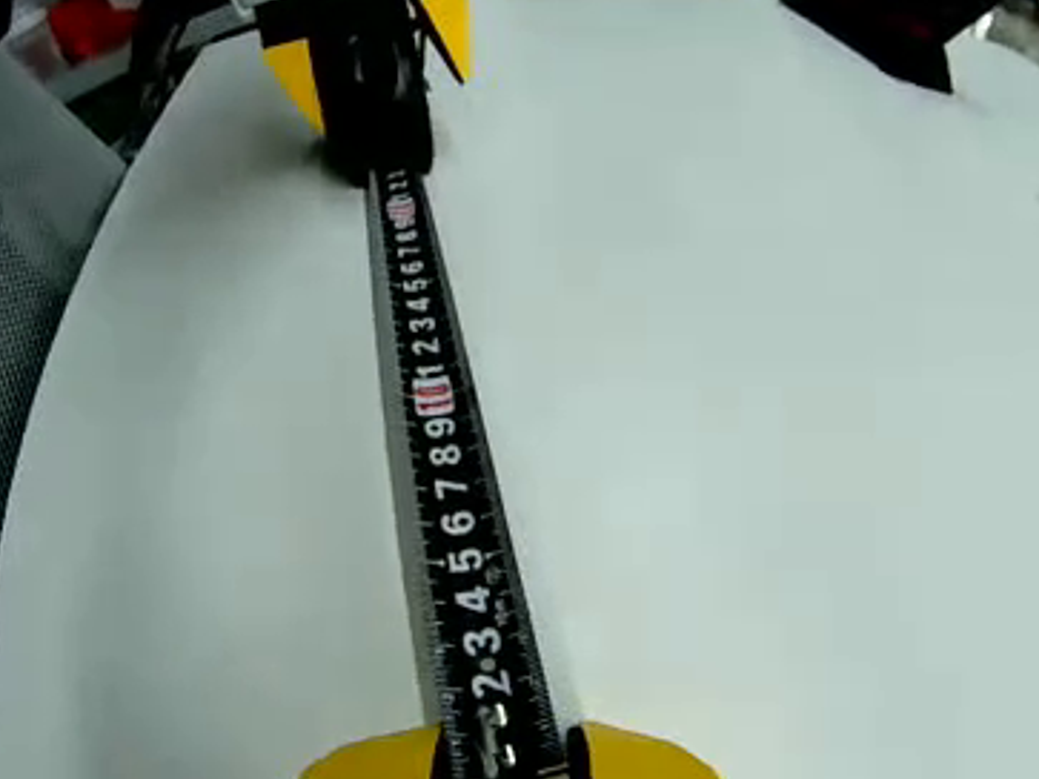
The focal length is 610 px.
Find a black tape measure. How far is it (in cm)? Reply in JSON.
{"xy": [476, 637], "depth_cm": 12.9}
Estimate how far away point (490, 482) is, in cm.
15.6
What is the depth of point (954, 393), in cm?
17.8
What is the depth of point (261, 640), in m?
0.141
